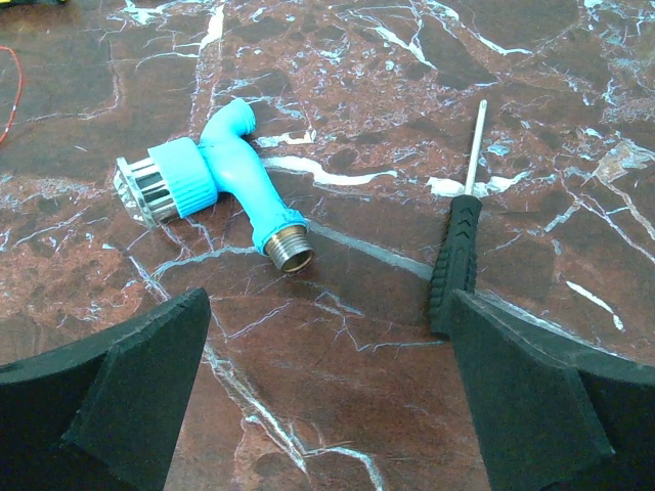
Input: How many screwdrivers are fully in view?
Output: There is one screwdriver fully in view.
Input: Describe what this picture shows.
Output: A blue tap-like fitting with a threaded metal end and a screwdriver with a black handle lie on a brown, veined marble-patterned surface, with two dark gripper fingers at the bottom and a bit of red wire at the left edge.
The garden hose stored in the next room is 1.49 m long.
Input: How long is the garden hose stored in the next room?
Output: The garden hose in the next room is 1.49 m long.
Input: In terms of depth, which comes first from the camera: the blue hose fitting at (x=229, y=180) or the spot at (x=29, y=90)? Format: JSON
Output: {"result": "blue hose fitting at (x=229, y=180)"}
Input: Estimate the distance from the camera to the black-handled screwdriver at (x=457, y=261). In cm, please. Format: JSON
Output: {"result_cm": 18.8}
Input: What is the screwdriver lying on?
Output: The screwdriver is lying on a brown marble-patterned surface with pale veins.
